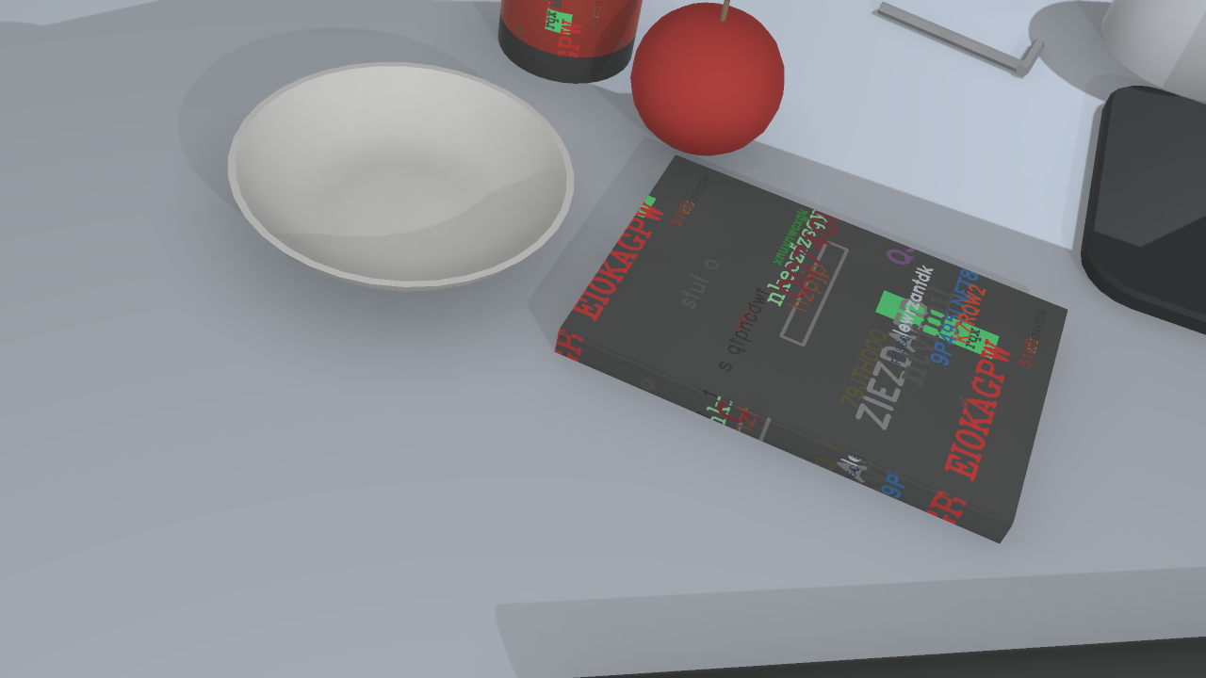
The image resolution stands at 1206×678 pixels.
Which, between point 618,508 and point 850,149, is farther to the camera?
point 850,149

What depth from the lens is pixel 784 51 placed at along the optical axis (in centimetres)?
65.5

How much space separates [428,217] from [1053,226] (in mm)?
286

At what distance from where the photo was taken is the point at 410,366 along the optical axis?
1.570 feet

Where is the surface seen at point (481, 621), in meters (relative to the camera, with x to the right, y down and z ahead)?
(-0.039, 0.090, 0.412)

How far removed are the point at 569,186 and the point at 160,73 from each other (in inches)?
7.81

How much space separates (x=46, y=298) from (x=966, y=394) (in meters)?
0.347

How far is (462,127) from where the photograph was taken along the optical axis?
55.9 centimetres

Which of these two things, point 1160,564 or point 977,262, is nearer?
point 1160,564

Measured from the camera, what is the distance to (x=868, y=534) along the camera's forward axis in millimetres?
457

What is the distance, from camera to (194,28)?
0.596 meters

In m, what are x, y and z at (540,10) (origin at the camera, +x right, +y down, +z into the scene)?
(-0.029, -0.149, 0.585)

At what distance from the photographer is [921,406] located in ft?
1.592

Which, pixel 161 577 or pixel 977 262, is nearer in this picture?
pixel 161 577

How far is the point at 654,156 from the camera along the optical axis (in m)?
0.583

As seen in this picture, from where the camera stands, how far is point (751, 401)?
0.474 m

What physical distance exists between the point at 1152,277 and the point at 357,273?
0.341 metres
